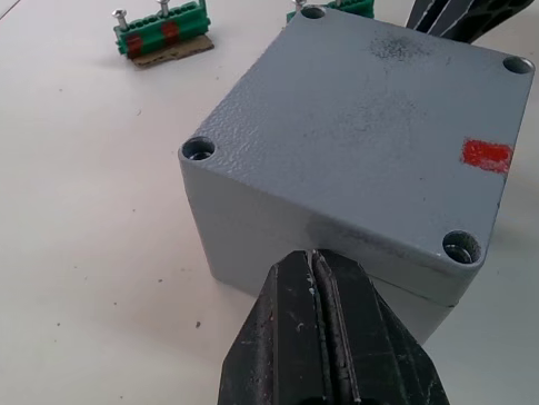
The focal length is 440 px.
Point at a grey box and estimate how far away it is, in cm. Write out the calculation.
Pixel: (362, 142)
Edges: (200, 125), (498, 207)
Apparent span = sqrt((498 - 200)**2 + (207 - 125)**2) = 309 px
True span ~ 6.9 cm
Distance = focal length * true span / apparent span = 440 * 6.9 / 309 = 9.8 cm
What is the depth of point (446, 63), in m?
0.12
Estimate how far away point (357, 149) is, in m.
0.10
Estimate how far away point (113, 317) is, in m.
0.14
